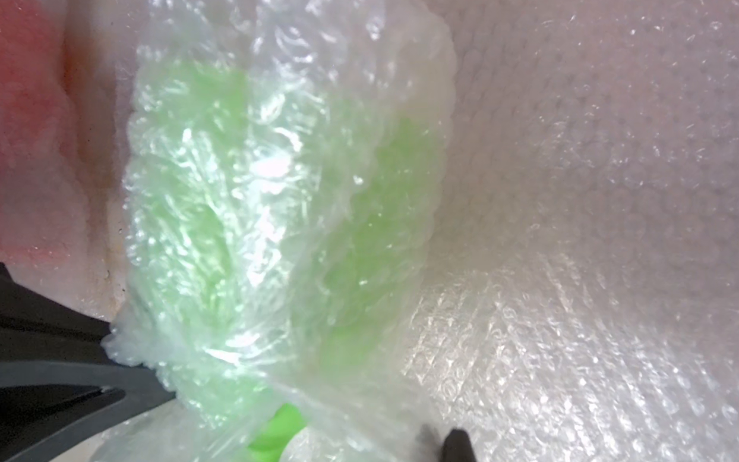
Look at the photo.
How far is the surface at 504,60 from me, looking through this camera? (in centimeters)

18.6 cm

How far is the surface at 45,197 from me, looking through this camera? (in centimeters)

31.4 cm

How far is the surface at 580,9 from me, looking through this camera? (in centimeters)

17.2 cm

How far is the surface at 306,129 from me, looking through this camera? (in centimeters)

9.0 cm

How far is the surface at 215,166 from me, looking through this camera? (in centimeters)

9.8 cm

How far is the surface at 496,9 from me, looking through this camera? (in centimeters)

19.1 cm

